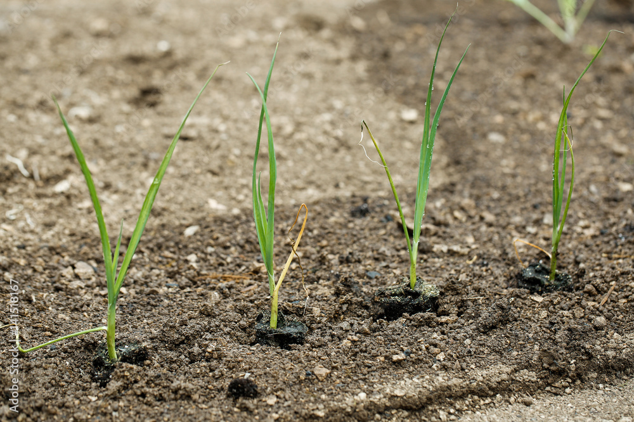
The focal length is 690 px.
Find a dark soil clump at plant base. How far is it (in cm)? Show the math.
Pixel: (407, 299)
Edge pixels: (375, 301), (439, 293)
Apparent span = √((439 − 375)² + (301 − 293)²) = 64 px
Physical span ≈ 4.4 cm
Distance from the camera = focal length × physical span / apparent span = 690 × 4.4 / 64 = 47.4 cm
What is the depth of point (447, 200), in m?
0.590
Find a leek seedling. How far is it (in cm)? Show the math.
Pixel: (134, 239)
Edge pixels: (86, 333), (220, 64)
Apparent span = √((220 − 86)² + (333 − 64)²) = 301 px
Physical span ≈ 16.9 cm
Distance from the camera = focal length × physical span / apparent span = 690 × 16.9 / 301 = 38.7 cm
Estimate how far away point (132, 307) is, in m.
0.471
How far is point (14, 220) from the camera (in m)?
0.550
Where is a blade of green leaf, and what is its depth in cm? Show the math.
Pixel: (257, 198)
Edge pixels: (270, 293), (278, 38)
Apparent span = √((278 − 270)² + (293 − 38)²) = 255 px
Physical span ≈ 15.2 cm
Distance from the camera = focal length × physical span / apparent span = 690 × 15.2 / 255 = 41.1 cm
